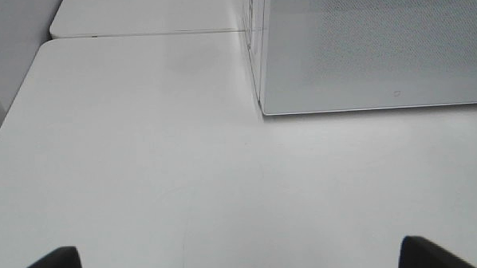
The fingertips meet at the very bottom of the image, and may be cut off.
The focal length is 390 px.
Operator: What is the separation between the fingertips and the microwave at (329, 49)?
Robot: I'd put it at 38.2 centimetres.
